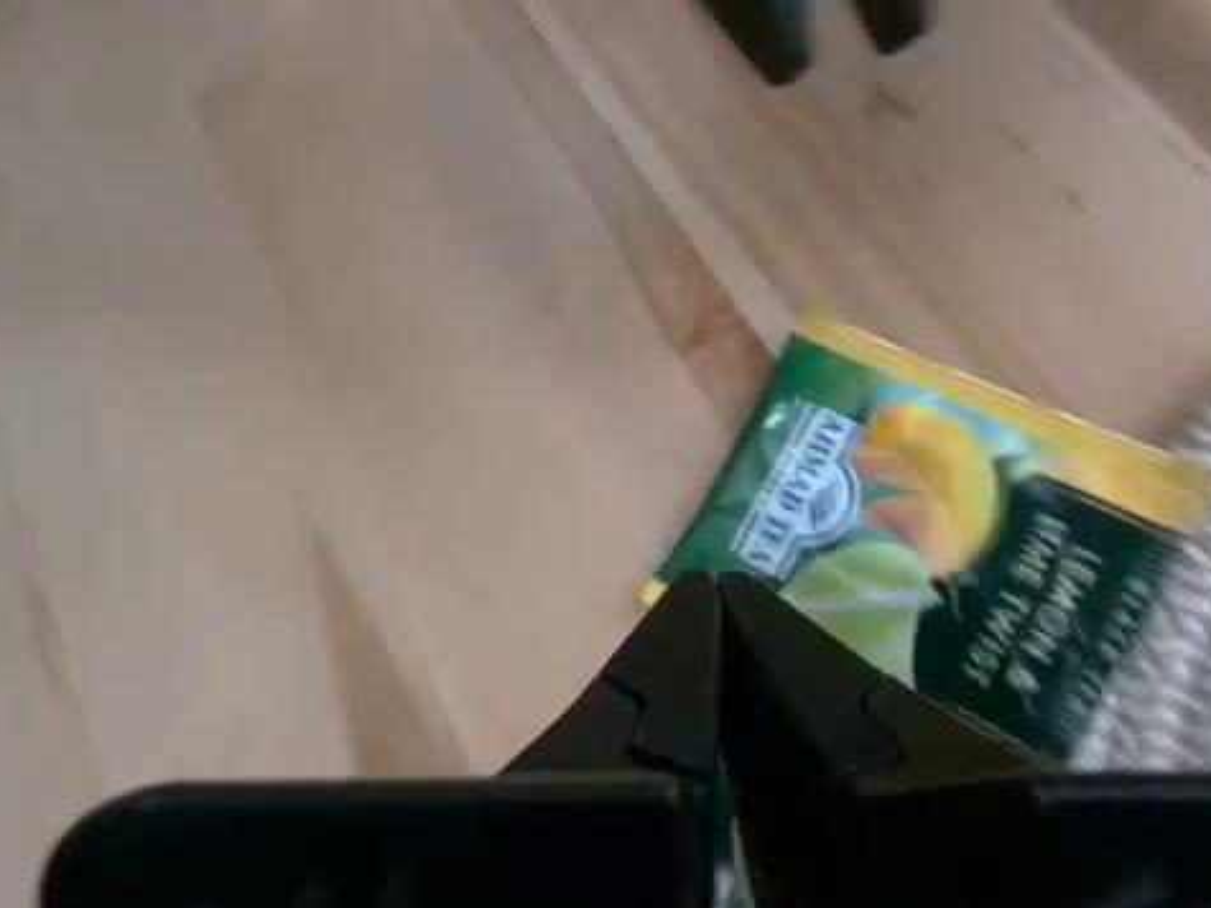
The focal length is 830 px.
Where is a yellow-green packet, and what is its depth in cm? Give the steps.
Location: (952, 519)
Endpoints: (730, 456), (1141, 617)
Apparent span = √((1141 − 730)² + (617 − 456)²) = 441 px
Physical span ≈ 7.3 cm
Distance = focal length × physical span ÷ apparent span = 830 × 7.3 ÷ 441 = 13.7 cm
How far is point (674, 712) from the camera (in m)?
0.067
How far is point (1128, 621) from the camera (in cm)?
13.1
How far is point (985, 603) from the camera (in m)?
0.137
